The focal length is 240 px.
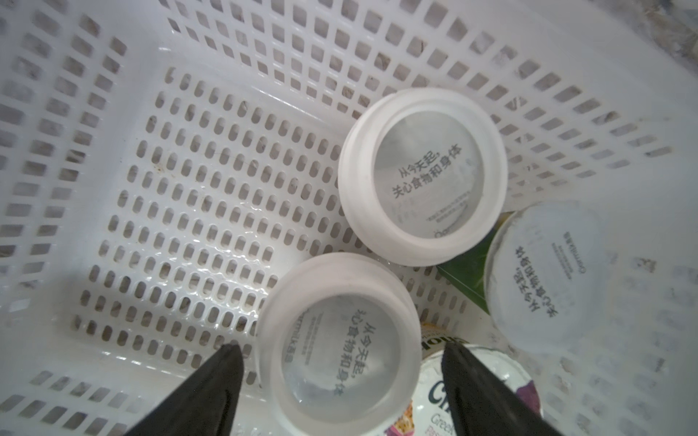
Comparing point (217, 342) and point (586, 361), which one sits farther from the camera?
point (217, 342)

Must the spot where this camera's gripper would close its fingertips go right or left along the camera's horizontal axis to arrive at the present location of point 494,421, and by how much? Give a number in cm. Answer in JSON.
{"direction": "right", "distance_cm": 4.1}

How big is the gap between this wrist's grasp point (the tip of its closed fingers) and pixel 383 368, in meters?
0.018

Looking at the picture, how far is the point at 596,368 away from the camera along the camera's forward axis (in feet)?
0.422

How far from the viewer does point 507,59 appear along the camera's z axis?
3.79 inches

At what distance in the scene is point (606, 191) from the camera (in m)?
0.133

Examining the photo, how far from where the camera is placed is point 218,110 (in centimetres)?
15.9

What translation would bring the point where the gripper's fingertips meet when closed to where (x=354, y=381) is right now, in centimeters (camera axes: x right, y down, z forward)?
(0.4, 1.1, 0.4)

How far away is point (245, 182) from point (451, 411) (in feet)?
0.512

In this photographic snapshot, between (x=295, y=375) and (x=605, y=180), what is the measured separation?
0.179m

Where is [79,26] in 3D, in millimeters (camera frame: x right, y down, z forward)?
(-129, -87, 119)

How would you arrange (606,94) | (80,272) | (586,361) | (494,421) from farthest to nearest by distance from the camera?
(80,272), (586,361), (606,94), (494,421)

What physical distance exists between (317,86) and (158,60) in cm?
10.5

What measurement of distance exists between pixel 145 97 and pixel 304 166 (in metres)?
0.107

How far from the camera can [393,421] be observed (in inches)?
3.91

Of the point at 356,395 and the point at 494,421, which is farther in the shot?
the point at 356,395

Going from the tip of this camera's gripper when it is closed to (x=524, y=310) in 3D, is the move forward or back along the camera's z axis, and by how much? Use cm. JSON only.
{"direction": "forward", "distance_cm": 2.0}

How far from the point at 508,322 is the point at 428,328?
0.194 feet

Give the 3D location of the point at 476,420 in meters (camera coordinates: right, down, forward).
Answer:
(0.042, 0.060, 0.077)

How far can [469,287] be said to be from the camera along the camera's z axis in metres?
0.135

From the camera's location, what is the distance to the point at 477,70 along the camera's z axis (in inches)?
4.10

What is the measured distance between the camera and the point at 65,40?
116 mm

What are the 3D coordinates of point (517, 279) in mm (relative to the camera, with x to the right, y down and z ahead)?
(81, 27, 114)

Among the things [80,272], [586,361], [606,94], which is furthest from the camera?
[80,272]

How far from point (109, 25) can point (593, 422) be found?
315 mm

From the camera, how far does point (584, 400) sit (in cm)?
12.9
